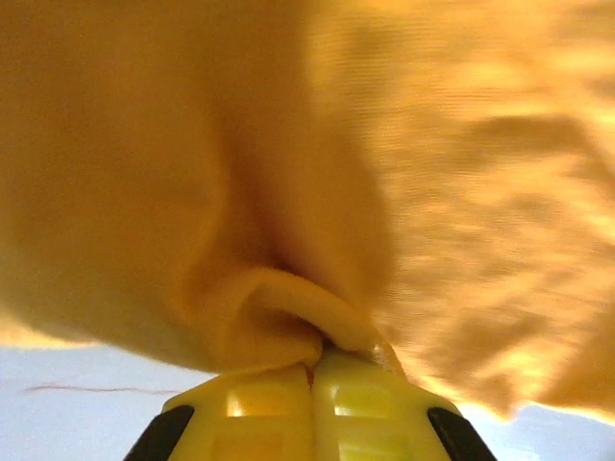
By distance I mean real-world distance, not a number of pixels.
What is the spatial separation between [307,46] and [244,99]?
14 millimetres

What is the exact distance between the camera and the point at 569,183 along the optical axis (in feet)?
0.25

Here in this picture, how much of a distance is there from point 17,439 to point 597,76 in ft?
0.57

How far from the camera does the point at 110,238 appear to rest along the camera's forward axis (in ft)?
0.24

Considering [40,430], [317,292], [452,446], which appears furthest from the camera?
[40,430]

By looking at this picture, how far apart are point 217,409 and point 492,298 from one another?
6.6cm

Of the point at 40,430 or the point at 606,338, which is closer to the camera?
the point at 606,338

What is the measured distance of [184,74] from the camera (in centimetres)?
6.4

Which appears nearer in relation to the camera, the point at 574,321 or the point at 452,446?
the point at 452,446

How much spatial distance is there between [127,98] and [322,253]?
0.05 metres

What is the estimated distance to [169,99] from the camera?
0.214 feet

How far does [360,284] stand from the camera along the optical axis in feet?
0.28

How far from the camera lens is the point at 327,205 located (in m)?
0.08

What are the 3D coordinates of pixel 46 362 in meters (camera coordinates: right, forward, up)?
(-0.068, 0.099, -0.035)

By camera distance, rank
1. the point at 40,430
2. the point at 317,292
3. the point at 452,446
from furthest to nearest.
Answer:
the point at 40,430
the point at 317,292
the point at 452,446

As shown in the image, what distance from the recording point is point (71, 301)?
3.04 inches

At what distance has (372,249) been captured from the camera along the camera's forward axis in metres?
0.08

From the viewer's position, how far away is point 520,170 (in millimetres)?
76

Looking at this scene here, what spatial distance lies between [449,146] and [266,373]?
5.8 centimetres

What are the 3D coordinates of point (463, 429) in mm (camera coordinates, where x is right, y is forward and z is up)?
(26, 61, -33)

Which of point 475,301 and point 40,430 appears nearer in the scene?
point 475,301

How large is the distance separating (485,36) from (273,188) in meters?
0.04

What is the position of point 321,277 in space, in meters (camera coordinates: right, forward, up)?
(0.003, 0.082, -0.010)
